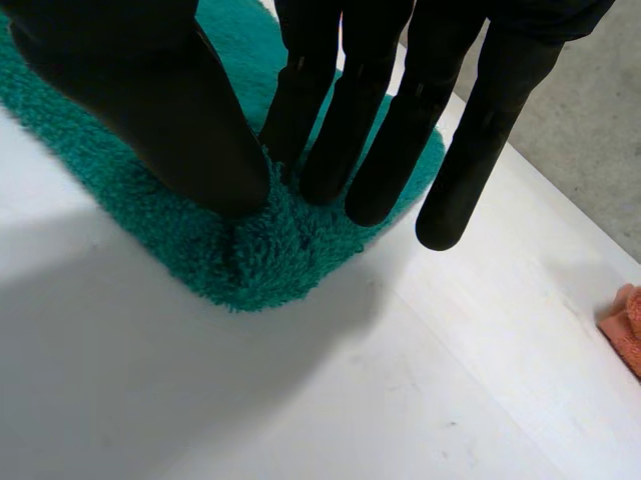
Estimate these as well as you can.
Checking: how far is the spot at 491,411 from my camera right now? In centimeters, please. No need to be exact.
16 centimetres.
Checking: how far is the spot at 557,16 from my camera right now? In centimeters, please. No need to be exact.
8 centimetres.
Checking: how far is the spot at 86,258 from my camera right now? In centimeters, please. No need to be exact.
11 centimetres.
Checking: how far is the spot at 288,134 from my camera right now? In centimeters, please. No need to be exact.
14 centimetres.
Checking: how far is the spot at 615,331 from my camera right now? In centimeters, please. No need to be exact.
27 centimetres.
Checking: how far is the spot at 469,173 from my camera right now? In centimeters, please. No need to be exact.
12 centimetres.
